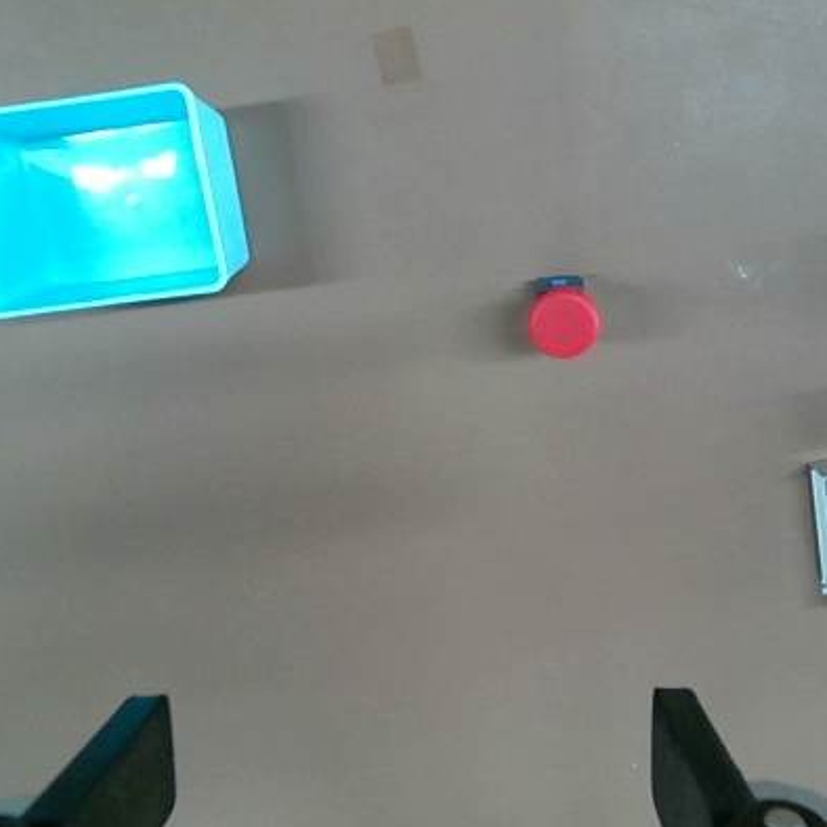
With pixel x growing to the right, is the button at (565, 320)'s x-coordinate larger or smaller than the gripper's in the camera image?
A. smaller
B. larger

B

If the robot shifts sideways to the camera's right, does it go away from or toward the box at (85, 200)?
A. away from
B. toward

A

